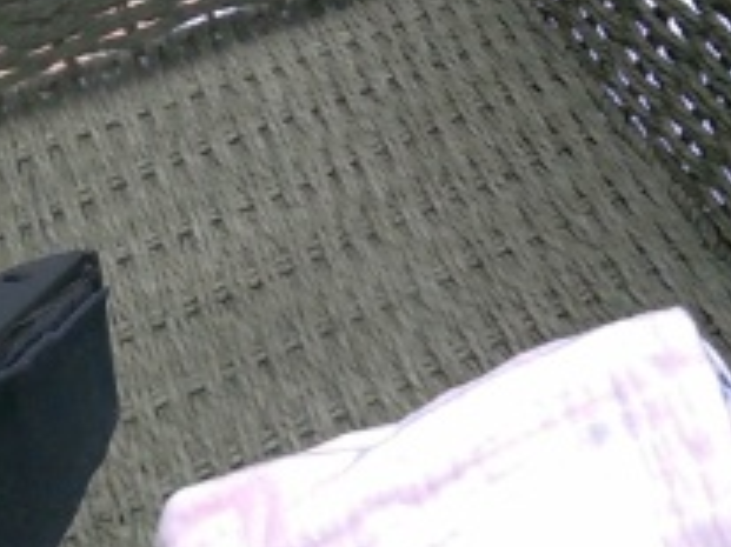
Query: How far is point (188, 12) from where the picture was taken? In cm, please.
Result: Looks like 28.2 cm.
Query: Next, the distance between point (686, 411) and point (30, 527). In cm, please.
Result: Just about 13.7 cm.
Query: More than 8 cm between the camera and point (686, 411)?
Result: Yes
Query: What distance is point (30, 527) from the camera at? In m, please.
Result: 0.078 m or so.
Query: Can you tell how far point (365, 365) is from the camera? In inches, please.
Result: Somewhere near 8.7 in.
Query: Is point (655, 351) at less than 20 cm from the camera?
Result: Yes
